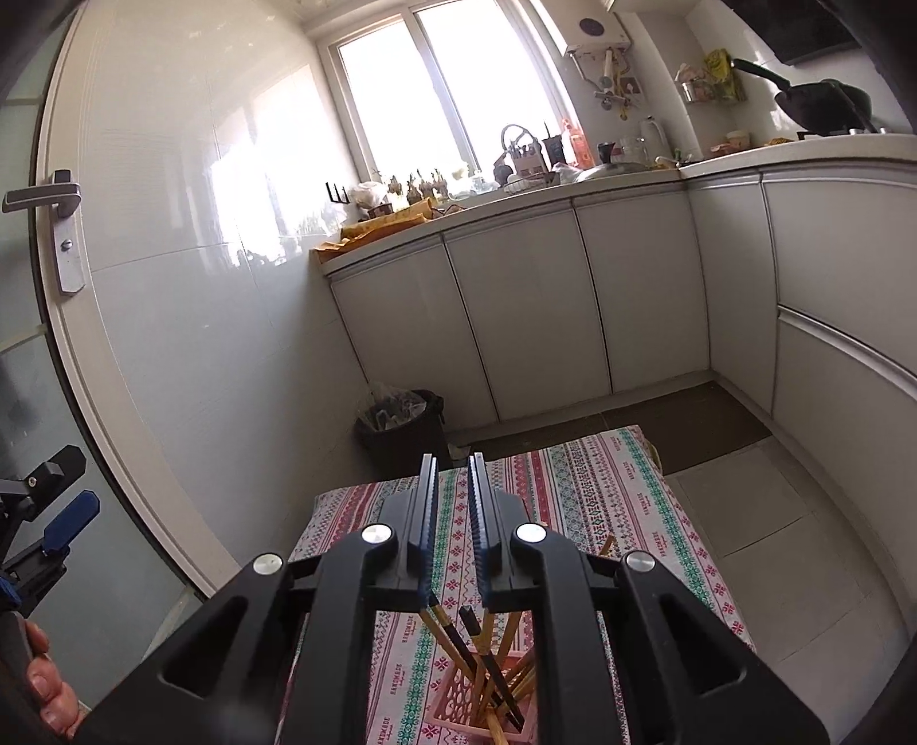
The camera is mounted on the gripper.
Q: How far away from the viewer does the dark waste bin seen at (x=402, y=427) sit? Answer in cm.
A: 94.6 cm
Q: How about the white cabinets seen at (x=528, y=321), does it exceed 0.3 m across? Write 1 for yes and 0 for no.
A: 1
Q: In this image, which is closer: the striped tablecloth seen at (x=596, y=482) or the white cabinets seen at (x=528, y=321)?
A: The striped tablecloth
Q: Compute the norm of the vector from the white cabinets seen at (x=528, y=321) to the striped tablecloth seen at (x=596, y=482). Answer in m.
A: 0.661 m
